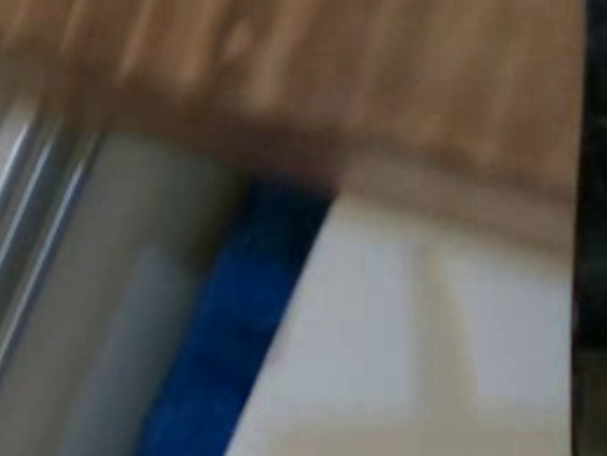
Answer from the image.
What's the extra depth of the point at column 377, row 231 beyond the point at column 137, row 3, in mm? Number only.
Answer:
107
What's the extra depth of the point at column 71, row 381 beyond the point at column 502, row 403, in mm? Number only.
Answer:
355
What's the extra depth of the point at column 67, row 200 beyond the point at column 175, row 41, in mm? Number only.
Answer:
202
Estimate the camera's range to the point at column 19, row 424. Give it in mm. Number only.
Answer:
813
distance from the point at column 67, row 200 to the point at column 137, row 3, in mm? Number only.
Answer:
209
